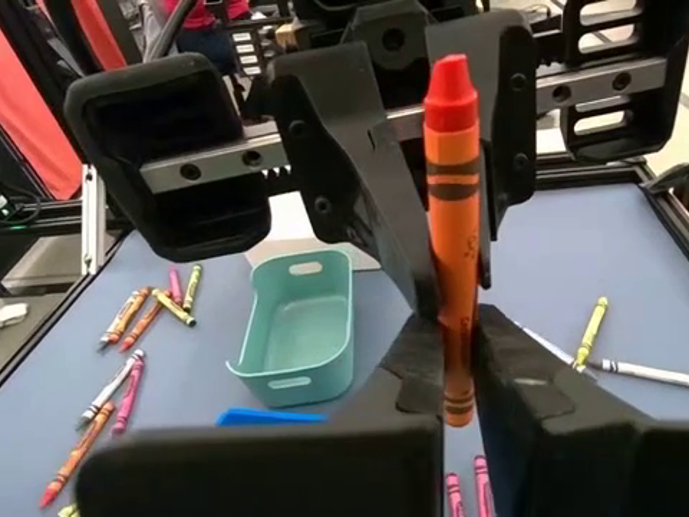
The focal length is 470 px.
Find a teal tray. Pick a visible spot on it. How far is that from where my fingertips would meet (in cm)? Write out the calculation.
Where the fingertips would meet: pixel (457, 337), depth ≈ 10.9 cm
Teal tray: pixel (280, 354), depth ≈ 45.2 cm
Forward = object depth − fingertip depth = 45.2 − 10.9 = 34.3 cm
Right of the fingertips ≈ -13.8 cm
Down from the fingertips ≈ 7.5 cm
Straight-line distance = √(forward² + right² + down²) = √(34.3² + (-13.8)² + 7.5²) = 37.7 cm
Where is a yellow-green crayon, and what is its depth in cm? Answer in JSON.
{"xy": [600, 309], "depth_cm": 44.3}
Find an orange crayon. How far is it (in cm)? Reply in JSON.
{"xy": [450, 102], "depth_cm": 7.2}
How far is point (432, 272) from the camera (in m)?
0.091
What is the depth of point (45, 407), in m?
0.441
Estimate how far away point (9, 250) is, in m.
2.135
